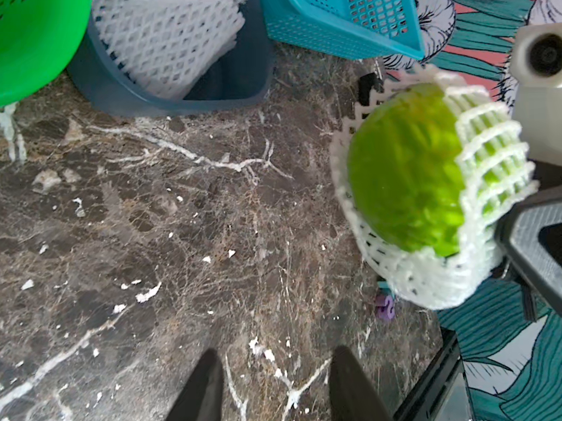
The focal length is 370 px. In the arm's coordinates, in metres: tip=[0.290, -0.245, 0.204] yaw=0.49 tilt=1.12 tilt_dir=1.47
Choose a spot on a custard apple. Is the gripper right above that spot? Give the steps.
Custard apple: at (402, 174)
Where the gripper would land: (27, 337)
Gap right in the picture ~ 0.057 m
Gap up in the picture ~ 0.059 m
Picture right, in the arm's axes = (cos(yaw), sin(yaw)) = (cos(0.49), sin(0.49)) = (0.882, 0.471)
Picture up, in the arm's axes = (-sin(yaw), cos(yaw)) = (-0.471, 0.882)
Move = gap right * picture right + gap up * picture up = 0.057 * (0.882, 0.471) + 0.059 * (-0.471, 0.882) = (0.022, 0.079) m
Goal = tip + move = (0.290, -0.245) + (0.022, 0.079) = (0.312, -0.166) m
Length of the move = sqrt(0.022**2 + 0.079**2) = 0.082 m
Lined up (within 0.02 m)? 0.082 >= 0.02, so no
